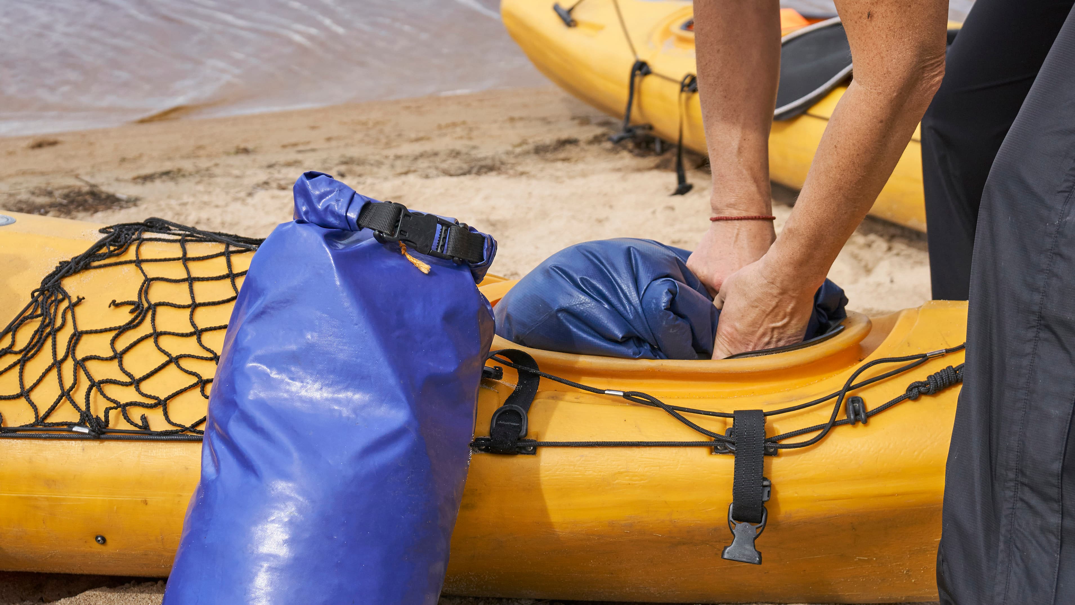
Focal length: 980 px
> Determine whether the black plastic buckle located at x=423, y=232 is narrower than 3 in. (yes/no)
yes
> What's the camera's distance to the black plastic buckle located at x=423, y=232? No need to be exact.
31 in
> What's the camera's distance to the blue dry bag located at x=626, y=302? No need to be exact.
36 in
> Am I right that the black buckle clip on strap located at x=748, y=488 is wider than 0.6 in? (yes/no)
yes
> How long is it, the black plastic buckle located at x=423, y=232? No need to be exact.
3 in
